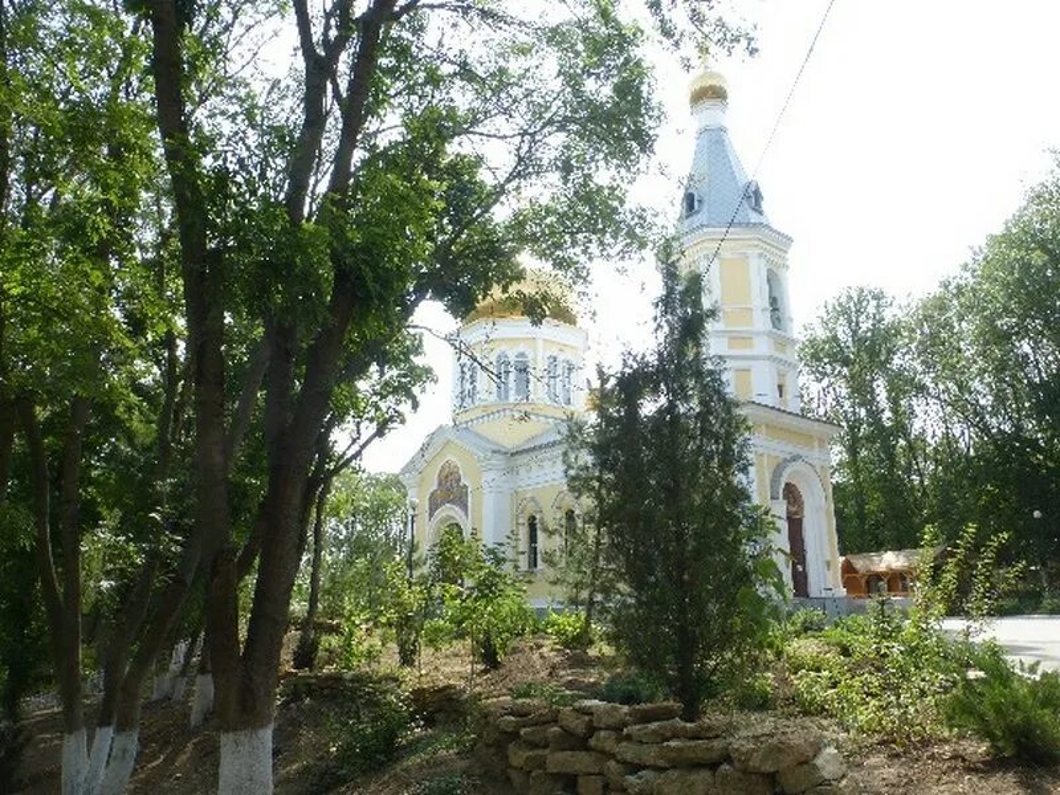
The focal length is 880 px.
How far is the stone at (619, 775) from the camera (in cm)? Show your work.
Edges: (615, 760), (615, 794)
Actual size: about 26.2 cm
Size in the image = 794 - 760 = 34 px
Depth = focal length * actual size / size in the image = 880 * 26.2 / 34 = 678.1 cm
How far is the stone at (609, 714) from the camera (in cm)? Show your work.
Edges: (592, 718), (630, 718)
Actual size: about 29.9 cm
Size in the image = 630 - 592 = 38 px
Depth = focal length * actual size / size in the image = 880 * 29.9 / 38 = 692.4 cm
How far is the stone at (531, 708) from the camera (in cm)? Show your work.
Edges: (507, 707), (550, 709)
Actual size: about 40.0 cm
Size in the image = sqrt((550 - 507)^2 + (709 - 707)^2) = 43 px
Depth = focal length * actual size / size in the image = 880 * 40.0 / 43 = 818.6 cm
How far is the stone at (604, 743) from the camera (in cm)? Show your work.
Edges: (588, 741), (621, 741)
Actual size: about 25.4 cm
Size in the image = 621 - 588 = 33 px
Depth = focal length * actual size / size in the image = 880 * 25.4 / 33 = 677.3 cm
